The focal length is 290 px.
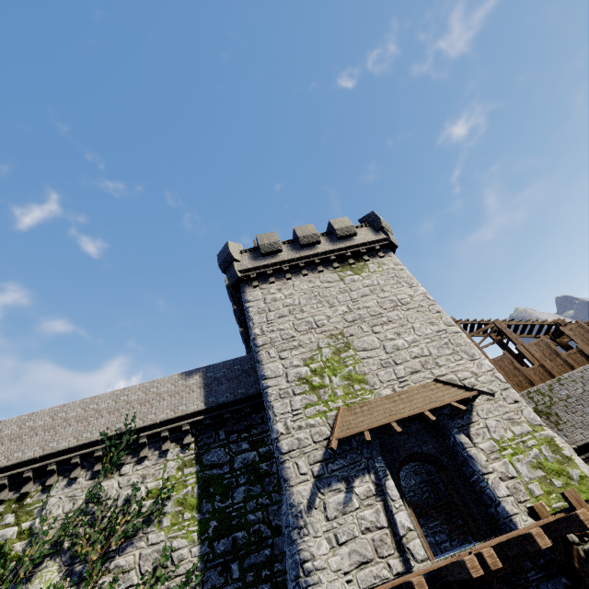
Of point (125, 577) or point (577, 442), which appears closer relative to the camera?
point (125, 577)

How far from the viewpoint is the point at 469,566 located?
6.72m

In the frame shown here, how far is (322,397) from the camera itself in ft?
39.8

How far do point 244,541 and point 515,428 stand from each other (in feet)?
36.3

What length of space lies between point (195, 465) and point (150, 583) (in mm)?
3886

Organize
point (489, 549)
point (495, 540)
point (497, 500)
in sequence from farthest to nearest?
point (497, 500) → point (495, 540) → point (489, 549)

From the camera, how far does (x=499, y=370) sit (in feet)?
49.6

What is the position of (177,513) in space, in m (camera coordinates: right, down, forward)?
(-4.83, 8.99, 12.12)

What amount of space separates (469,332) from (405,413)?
11.2 m

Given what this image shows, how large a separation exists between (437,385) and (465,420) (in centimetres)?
149

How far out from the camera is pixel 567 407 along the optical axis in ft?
42.0

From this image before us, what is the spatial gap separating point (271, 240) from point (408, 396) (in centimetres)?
1184

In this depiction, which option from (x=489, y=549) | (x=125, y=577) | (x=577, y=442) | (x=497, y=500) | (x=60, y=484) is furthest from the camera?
(x=60, y=484)

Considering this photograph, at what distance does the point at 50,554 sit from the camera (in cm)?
1144

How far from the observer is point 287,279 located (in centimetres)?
1736

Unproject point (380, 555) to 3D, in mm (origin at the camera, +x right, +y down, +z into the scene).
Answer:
(2504, 7593, 8570)

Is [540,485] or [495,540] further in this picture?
[540,485]

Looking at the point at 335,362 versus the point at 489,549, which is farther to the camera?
the point at 335,362

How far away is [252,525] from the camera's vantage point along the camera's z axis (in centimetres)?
1165

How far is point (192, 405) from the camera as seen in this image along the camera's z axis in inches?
586

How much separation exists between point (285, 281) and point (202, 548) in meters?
12.5

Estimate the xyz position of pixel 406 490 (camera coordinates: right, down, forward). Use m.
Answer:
(6.21, 10.85, 16.34)

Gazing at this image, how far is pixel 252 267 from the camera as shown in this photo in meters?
17.7
